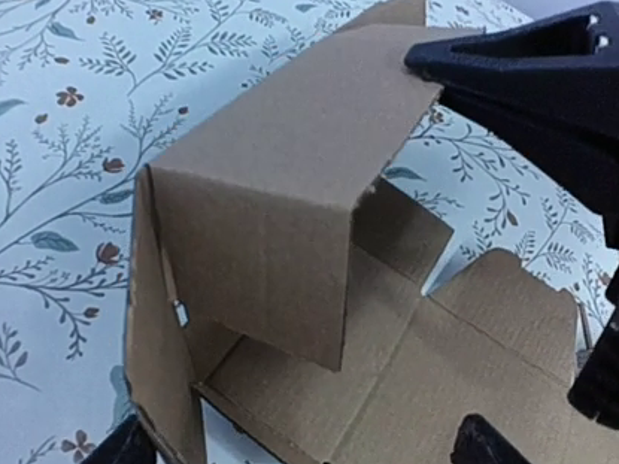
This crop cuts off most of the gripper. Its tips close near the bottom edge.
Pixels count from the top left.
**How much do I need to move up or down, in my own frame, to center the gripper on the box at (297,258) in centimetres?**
Up by 2.4 centimetres

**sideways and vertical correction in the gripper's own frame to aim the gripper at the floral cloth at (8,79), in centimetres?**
Left by 18.1 centimetres, up by 3.1 centimetres

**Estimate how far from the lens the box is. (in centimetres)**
11.2 centimetres

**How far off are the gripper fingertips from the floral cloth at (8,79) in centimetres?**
27.7 centimetres

